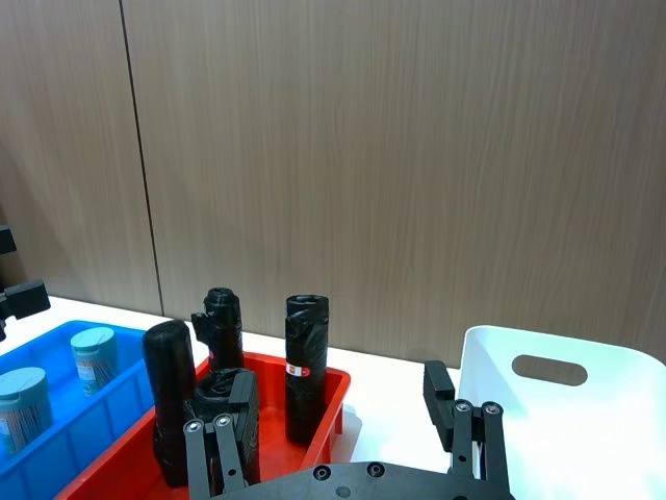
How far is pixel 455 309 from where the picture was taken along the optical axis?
577 millimetres

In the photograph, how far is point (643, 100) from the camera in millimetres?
437

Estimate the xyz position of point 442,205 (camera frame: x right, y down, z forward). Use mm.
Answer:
(147, -59, 538)

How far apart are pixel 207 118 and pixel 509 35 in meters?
0.413

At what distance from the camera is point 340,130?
0.549 metres

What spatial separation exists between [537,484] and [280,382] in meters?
0.292

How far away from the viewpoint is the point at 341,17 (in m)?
0.506

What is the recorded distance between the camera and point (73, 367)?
57.1 centimetres

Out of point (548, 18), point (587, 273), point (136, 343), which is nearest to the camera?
point (548, 18)

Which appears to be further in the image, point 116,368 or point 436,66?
point 116,368

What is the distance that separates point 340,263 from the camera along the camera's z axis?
1.998ft

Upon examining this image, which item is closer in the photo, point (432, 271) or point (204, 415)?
point (204, 415)

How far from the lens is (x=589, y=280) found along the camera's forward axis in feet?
1.678

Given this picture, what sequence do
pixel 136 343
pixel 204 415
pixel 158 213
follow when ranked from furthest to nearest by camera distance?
pixel 158 213
pixel 136 343
pixel 204 415

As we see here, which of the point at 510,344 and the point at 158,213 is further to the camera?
the point at 158,213

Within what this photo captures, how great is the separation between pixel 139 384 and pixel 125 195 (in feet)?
1.145

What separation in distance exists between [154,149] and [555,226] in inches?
23.27

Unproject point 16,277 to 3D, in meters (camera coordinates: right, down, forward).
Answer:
(-0.648, 0.056, 0.836)

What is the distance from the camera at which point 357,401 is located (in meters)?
0.532

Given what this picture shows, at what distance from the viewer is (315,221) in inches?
23.65

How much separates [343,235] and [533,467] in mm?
358

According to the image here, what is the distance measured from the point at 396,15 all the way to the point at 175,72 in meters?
0.328

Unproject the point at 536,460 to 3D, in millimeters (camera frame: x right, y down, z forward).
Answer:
(222, 227, 439)
